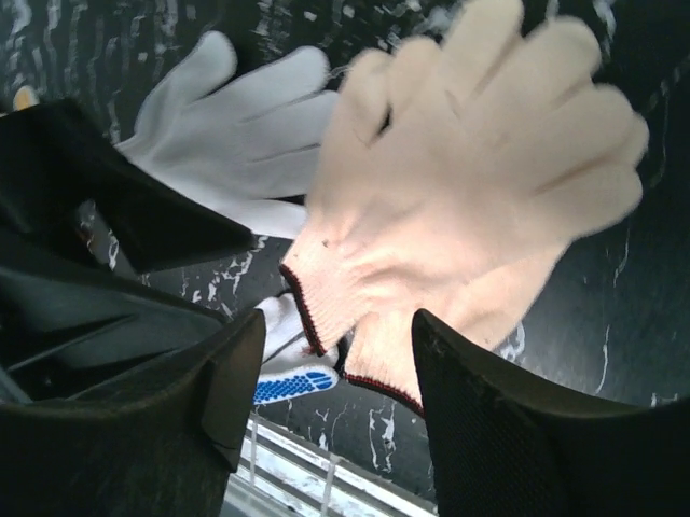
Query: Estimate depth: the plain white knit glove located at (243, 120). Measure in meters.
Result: about 0.287 m
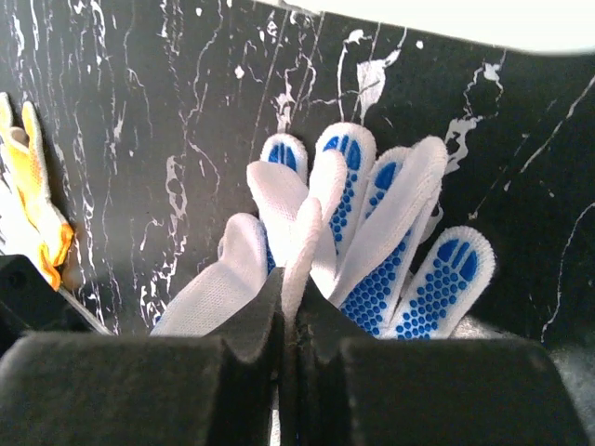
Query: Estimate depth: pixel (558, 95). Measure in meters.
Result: about 0.111 m
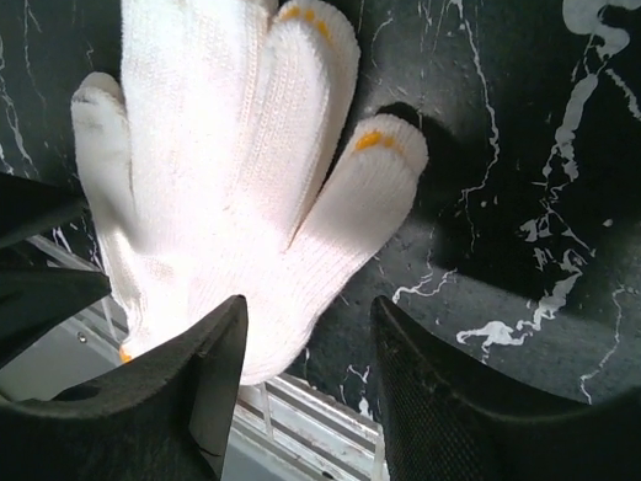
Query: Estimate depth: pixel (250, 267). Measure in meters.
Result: about 0.188 m
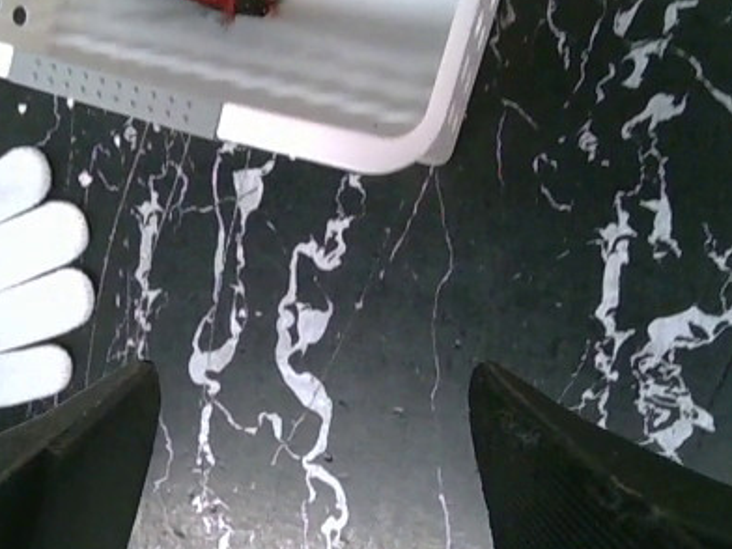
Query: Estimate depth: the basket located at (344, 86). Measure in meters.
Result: about 0.291 m
